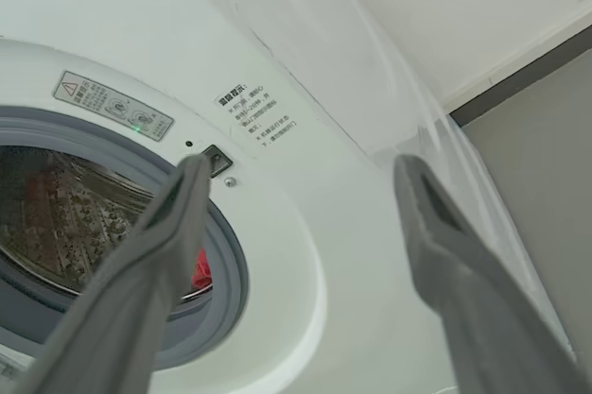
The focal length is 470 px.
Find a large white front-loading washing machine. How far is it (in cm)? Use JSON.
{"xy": [63, 13], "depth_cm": 27.8}
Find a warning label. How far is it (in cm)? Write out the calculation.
Position in the image: (252, 108)
Opposite edges: (233, 87), (281, 136)
Size in pixels = √((281 - 233)² + (136 - 87)²) = 69 px
Real size ≈ 4.5 cm
Depth = focal length × real size / size in pixels = 470 × 4.5 / 69 = 30.7 cm
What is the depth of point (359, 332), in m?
0.426
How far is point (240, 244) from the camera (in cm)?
40.5
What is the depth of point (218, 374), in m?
0.519
